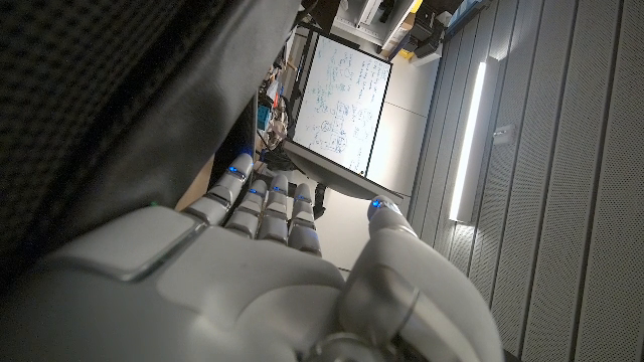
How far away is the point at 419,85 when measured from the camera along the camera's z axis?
2.572 meters

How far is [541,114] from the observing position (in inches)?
55.89

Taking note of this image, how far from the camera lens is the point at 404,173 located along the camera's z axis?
2493 mm

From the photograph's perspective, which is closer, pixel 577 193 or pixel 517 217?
pixel 577 193

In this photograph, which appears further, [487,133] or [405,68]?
[405,68]

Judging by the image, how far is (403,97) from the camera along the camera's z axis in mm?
2531

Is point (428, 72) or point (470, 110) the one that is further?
point (428, 72)

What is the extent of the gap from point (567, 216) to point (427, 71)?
1.987m

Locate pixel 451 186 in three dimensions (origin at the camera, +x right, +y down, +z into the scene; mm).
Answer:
(1205, 1, 2010)

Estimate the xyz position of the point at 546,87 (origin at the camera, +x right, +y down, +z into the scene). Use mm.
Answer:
(1471, -584, 1431)

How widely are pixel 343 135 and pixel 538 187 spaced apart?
55.70 inches

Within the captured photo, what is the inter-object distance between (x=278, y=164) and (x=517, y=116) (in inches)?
67.96

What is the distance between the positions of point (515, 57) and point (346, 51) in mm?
1353

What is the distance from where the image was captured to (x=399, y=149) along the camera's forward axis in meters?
2.497

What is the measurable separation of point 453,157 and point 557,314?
1.278 metres

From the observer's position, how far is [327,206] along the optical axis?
233.4cm

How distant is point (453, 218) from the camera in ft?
5.809

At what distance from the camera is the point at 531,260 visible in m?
1.276

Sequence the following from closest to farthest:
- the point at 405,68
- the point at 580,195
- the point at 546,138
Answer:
1. the point at 580,195
2. the point at 546,138
3. the point at 405,68

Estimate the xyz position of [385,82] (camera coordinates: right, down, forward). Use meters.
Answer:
(0.684, -0.959, 2.235)

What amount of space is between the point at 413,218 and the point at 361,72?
149.7 centimetres

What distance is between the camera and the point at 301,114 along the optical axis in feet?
6.799

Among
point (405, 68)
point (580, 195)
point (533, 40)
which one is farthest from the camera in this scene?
point (405, 68)
